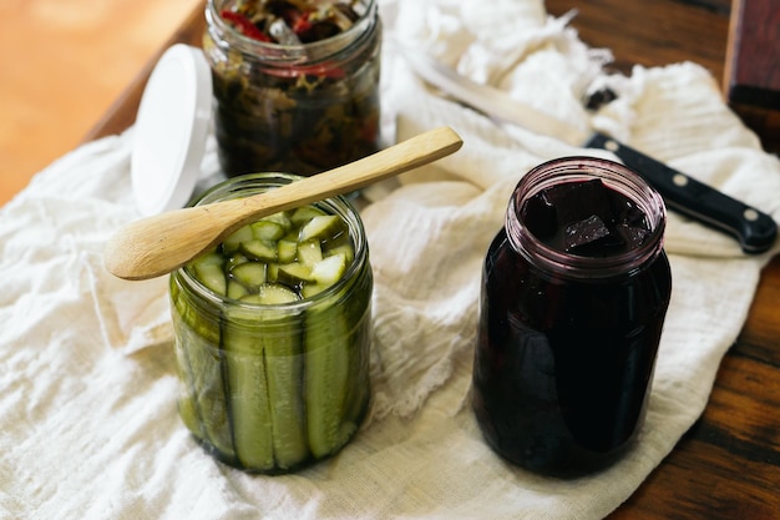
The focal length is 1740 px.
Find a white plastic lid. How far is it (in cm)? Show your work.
Position in the image: (171, 130)
Opposite edges: (155, 213), (187, 45)
Size in the image = sqrt((187 - 155)^2 + (213 - 45)^2) = 171 px
True size ≈ 8.6 cm
Depth = focal length * true size / size in the image = 1740 * 8.6 / 171 = 87.5 cm
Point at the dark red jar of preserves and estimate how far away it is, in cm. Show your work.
Position in the image: (571, 317)
Opposite edges: (548, 474), (596, 160)
Size in the image = sqrt((596 - 548)^2 + (474 - 160)^2) = 318 px
True size ≈ 13.2 cm
Depth = focal length * true size / size in the image = 1740 * 13.2 / 318 = 72.2 cm
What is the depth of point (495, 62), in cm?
95.1
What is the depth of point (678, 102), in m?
0.95
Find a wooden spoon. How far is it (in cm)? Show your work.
Position in the image: (228, 216)
Opposite edges: (104, 261), (457, 136)
Size in the image = sqrt((457 - 104)^2 + (261 - 136)^2) = 374 px
True size ≈ 15.6 cm
Depth = focal length * true size / size in the image = 1740 * 15.6 / 374 = 72.6 cm
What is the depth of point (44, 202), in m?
0.89
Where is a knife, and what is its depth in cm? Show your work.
Position in the image: (644, 165)
Opposite edges: (401, 49), (775, 236)
Size in the image = sqrt((775 - 401)^2 + (236 - 49)^2) = 418 px
True size ≈ 21.3 cm
Depth = focal length * true size / size in the image = 1740 * 21.3 / 418 = 88.7 cm
